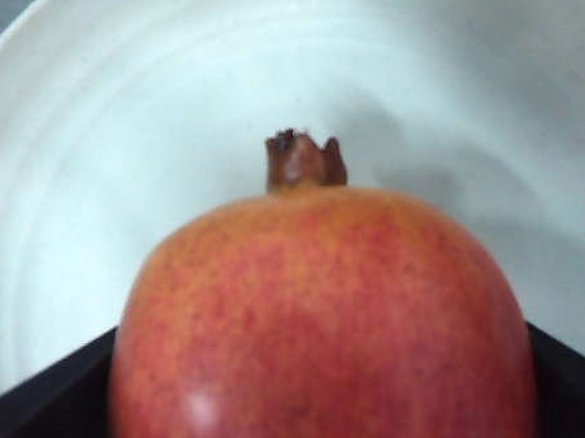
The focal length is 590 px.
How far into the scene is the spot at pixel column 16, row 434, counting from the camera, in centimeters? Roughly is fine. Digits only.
8
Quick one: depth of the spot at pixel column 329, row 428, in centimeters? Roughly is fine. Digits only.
8
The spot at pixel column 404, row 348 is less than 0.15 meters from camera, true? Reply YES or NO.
YES
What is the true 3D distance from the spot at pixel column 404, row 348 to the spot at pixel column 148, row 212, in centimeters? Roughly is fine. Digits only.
10
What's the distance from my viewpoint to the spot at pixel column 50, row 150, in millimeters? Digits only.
155
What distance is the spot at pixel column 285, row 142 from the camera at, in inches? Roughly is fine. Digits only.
4
